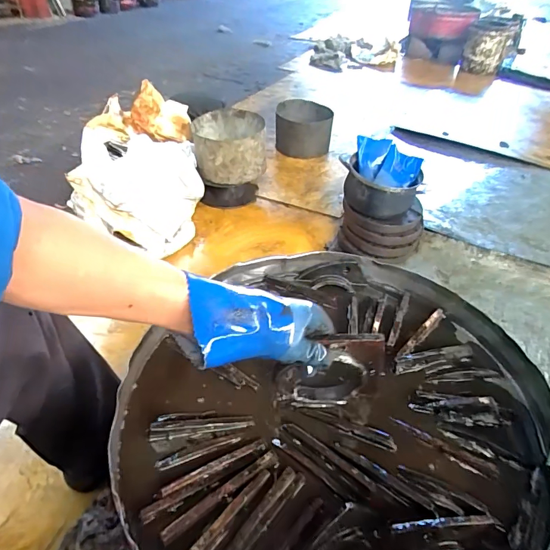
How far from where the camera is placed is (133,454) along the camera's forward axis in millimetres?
526

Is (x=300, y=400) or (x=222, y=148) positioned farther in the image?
(x=222, y=148)

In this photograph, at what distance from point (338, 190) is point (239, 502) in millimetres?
1461

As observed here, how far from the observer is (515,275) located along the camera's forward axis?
1.321 meters

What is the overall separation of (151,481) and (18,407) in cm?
26.7

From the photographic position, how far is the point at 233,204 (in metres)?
1.777

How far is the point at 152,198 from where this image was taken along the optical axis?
4.953ft

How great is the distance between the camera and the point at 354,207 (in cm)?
129.1

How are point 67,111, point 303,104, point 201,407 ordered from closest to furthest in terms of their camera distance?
point 201,407
point 303,104
point 67,111

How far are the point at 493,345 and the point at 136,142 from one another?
1360 mm

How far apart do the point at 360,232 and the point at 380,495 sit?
36.45 inches

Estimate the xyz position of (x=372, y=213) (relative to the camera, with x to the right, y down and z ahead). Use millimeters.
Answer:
(299, -190, 1270)

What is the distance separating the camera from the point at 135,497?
494 mm

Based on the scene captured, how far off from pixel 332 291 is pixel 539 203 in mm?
1393

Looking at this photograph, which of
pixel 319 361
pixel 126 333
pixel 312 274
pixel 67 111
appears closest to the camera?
pixel 319 361

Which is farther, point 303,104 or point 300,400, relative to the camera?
point 303,104

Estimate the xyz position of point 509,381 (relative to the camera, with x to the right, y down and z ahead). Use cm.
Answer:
(35.5, 16.1, 62.5)

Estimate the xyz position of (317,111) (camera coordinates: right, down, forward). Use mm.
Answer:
(207, -804, 2016)

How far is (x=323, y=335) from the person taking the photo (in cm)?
50.3

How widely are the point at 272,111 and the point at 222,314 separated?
2.264 metres

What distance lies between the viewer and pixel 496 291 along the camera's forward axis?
50.19 inches

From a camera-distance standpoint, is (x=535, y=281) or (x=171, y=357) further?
(x=535, y=281)

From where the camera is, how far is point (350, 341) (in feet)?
1.646
